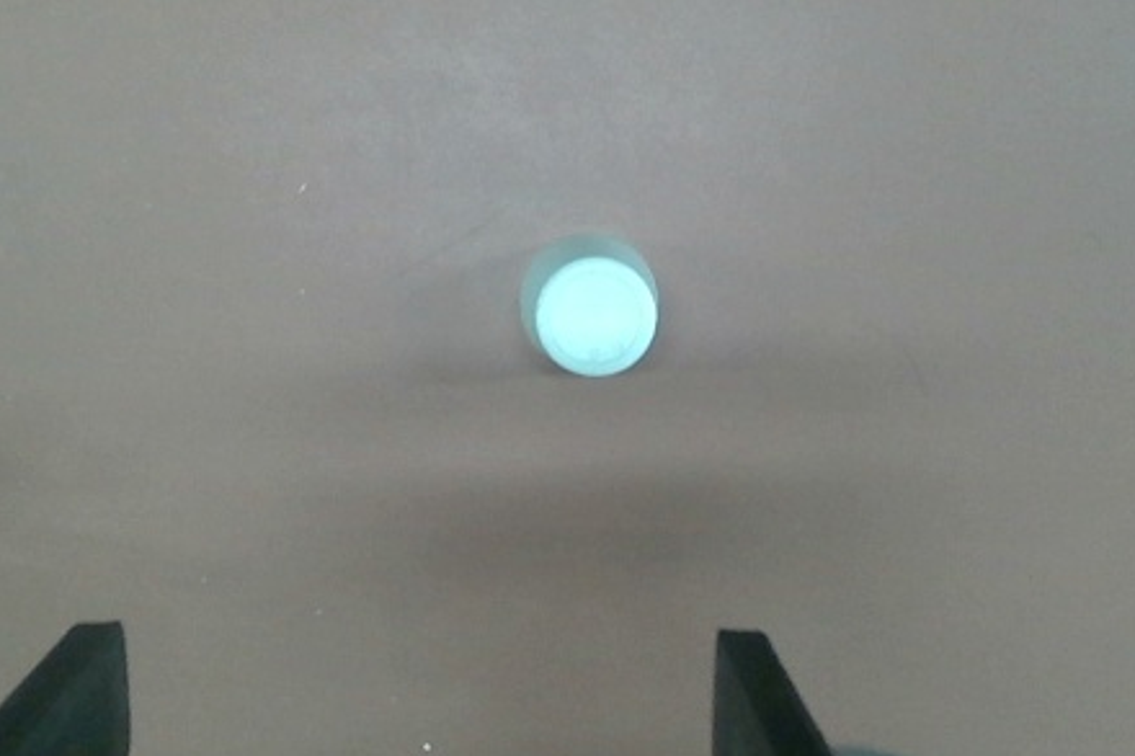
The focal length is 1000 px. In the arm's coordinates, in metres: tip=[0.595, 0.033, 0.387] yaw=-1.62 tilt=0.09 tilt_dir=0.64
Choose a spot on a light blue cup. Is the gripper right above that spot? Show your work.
Light blue cup: at (589, 287)
Where the gripper would land: (512, 367)
Gap right in the picture ≈ 0.039 m
Gap up in the picture ≈ 0.047 m
Picture right, in the arm's axes = (cos(yaw), sin(yaw)) = (cos(-1.62), sin(-1.62)) = (-0.049, -0.999)
Picture up, in the arm's axes = (-sin(yaw), cos(yaw)) = (0.999, -0.049)
Move = gap right × picture right + gap up × picture up = 0.039 × (-0.049, -0.999) + 0.047 × (0.999, -0.049) = (0.045, -0.041) m
Target = tip + move = (0.595, 0.033) + (0.045, -0.041) = (0.640, -0.008) m
Distance to move = √(0.045² + (-0.041)²) = 0.061 m
Lined up (within 0.02 m)? 0.061 ≥ 0.02, so no
